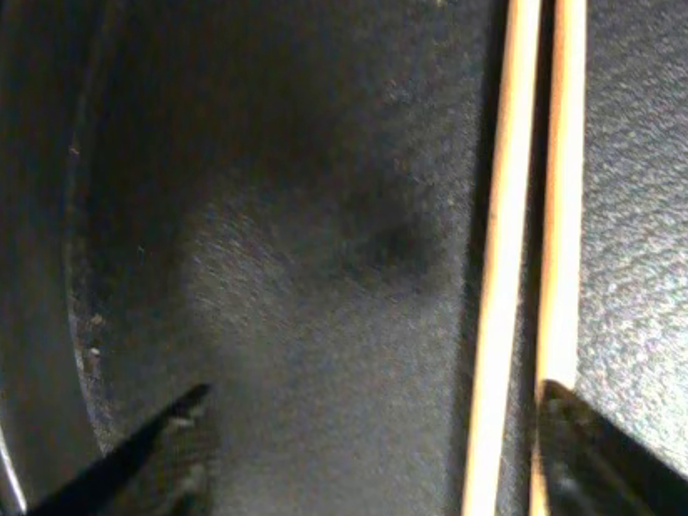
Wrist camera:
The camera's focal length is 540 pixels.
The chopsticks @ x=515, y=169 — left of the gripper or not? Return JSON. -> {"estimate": false}
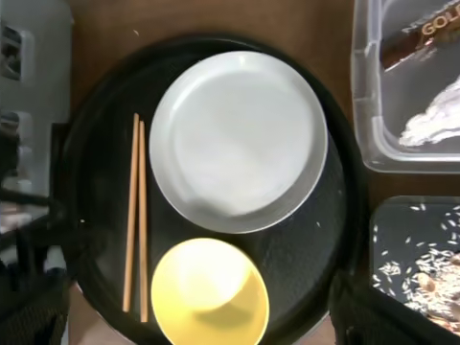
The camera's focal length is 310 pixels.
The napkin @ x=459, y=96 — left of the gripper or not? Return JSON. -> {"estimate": false}
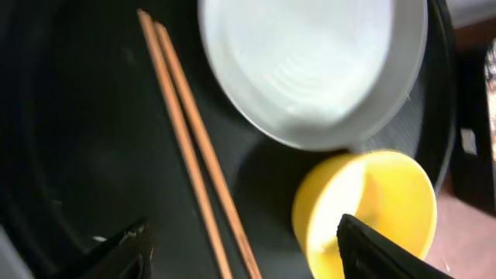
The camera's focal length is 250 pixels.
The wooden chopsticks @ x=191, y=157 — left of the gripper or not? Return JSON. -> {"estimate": true}
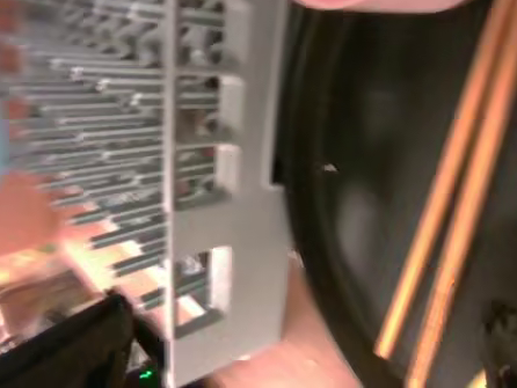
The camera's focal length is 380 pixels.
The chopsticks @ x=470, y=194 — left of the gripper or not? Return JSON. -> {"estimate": false}
